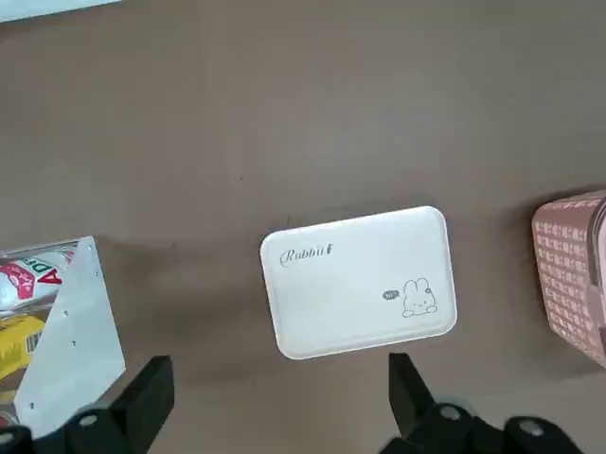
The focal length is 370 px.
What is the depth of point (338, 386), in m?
0.631
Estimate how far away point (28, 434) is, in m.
0.106
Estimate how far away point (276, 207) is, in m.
0.597
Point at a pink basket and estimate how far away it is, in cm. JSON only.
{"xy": [572, 269], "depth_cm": 50.4}
